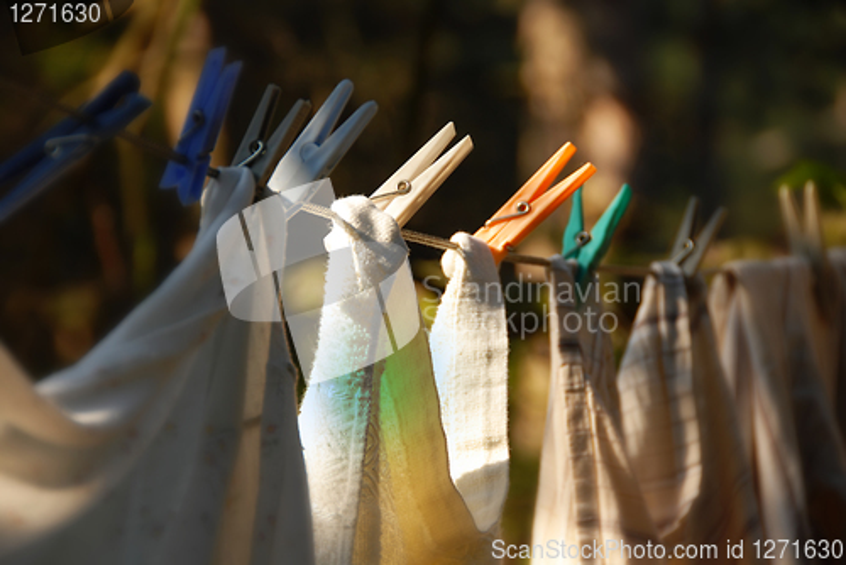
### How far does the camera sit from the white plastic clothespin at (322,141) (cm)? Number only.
47.5

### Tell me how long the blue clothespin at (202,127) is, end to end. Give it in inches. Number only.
2.7

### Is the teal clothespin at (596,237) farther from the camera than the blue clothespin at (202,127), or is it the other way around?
teal clothespin

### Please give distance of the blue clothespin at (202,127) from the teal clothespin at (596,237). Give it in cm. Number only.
25.6

